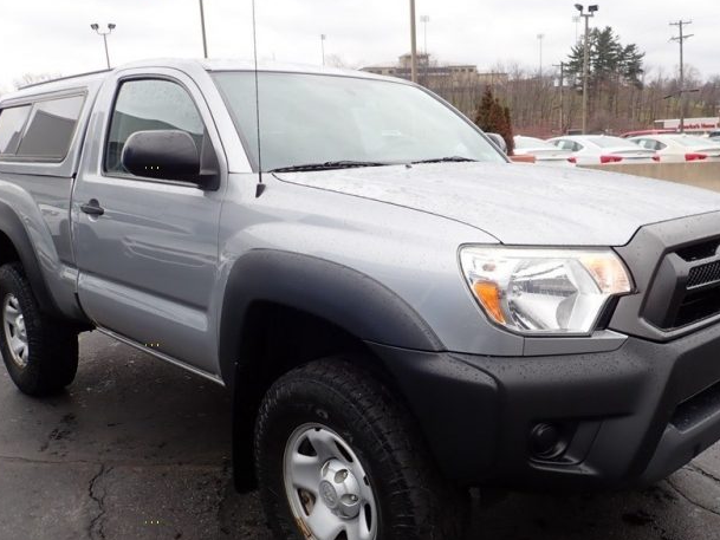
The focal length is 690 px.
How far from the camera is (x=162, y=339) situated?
305 cm

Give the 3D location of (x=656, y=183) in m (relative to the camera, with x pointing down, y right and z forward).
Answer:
(-0.35, 1.22, 2.80)

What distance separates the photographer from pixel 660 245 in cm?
199

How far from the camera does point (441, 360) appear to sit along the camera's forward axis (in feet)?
6.17

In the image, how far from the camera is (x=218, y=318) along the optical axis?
8.69 ft

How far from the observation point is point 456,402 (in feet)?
6.10

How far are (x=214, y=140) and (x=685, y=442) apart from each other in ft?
6.51

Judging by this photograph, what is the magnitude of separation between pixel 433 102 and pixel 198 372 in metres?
2.04

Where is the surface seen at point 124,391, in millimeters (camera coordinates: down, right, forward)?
(783, -1510, 4472)

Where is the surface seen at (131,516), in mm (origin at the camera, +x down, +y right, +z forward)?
(1051, -969, 2946)

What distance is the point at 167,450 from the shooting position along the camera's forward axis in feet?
11.8

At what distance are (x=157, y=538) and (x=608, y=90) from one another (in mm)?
81962

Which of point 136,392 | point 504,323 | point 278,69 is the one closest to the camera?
point 504,323

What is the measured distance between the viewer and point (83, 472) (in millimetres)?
3370

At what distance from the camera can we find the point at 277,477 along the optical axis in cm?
242

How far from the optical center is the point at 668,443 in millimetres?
1934

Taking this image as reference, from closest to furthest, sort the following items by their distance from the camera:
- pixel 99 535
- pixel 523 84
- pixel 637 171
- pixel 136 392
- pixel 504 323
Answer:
pixel 504 323
pixel 99 535
pixel 136 392
pixel 637 171
pixel 523 84

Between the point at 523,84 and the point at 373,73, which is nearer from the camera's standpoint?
the point at 373,73

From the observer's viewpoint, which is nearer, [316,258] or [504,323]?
[504,323]

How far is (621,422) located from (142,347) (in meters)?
2.26

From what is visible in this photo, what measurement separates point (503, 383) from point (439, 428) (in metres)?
0.23

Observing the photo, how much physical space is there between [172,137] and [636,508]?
8.03ft

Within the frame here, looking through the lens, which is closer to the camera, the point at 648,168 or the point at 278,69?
the point at 278,69
